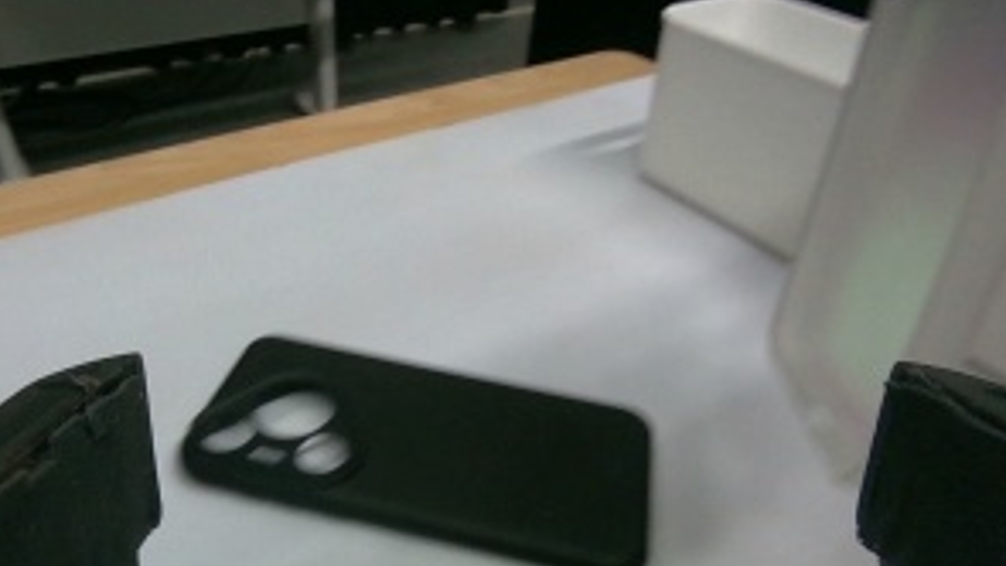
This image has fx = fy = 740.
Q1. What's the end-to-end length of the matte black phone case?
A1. 16.0 cm.

